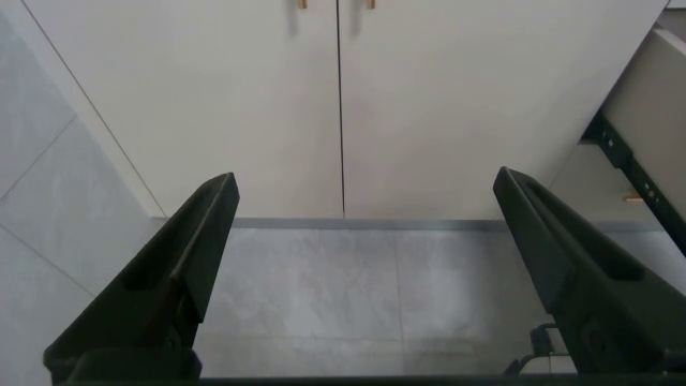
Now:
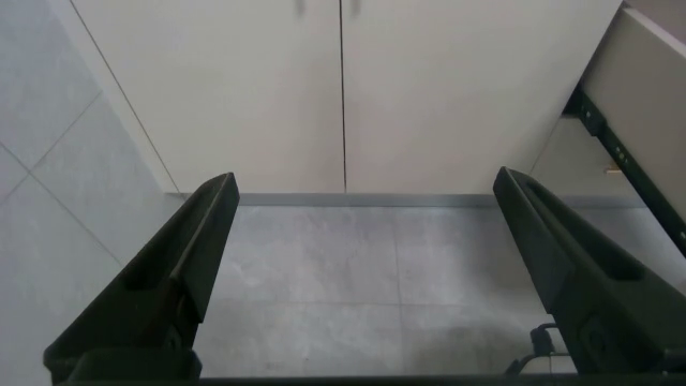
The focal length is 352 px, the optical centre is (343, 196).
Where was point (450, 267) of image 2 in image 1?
[456, 297]
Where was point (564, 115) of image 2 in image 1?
[582, 140]
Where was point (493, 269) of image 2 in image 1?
[502, 300]
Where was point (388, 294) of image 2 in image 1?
[390, 328]
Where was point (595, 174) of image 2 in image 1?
[612, 200]
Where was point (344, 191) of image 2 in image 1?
[342, 216]
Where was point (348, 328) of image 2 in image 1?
[347, 367]
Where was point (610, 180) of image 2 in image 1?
[629, 207]
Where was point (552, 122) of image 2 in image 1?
[569, 146]
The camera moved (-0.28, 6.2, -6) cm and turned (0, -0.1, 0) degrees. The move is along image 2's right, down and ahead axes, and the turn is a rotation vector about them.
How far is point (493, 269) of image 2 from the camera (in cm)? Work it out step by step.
In image 1: (502, 300)
Lens distortion: small
Without the rotation = (502, 300) rotated by (0, 0.1, 0) degrees = (503, 300)
Shift in y = 300 - 269 = 31 px
Pixels from centre = 300 - 196 = 104 px
Depth = (focal length * move down - pixels from centre * move ahead) / shift = (352 * 6.2 - 104 * (-6)) / 31 = (2182.4 - (-624)) / 31 = 2806.4 / 31 = 90.5 cm
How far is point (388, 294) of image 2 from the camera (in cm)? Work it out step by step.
In image 1: (390, 328)
Lens distortion: small
Without the rotation = (390, 328) rotated by (0, 0.1, 0) degrees = (391, 328)
Shift in y = 328 - 294 = 34 px
Pixels from centre = 328 - 196 = 132 px
Depth = (focal length * move down - pixels from centre * move ahead) / shift = (352 * 6.2 - 132 * (-6)) / 34 = (2182.4 - (-792)) / 34 = 2974.4 / 34 = 87.5 cm
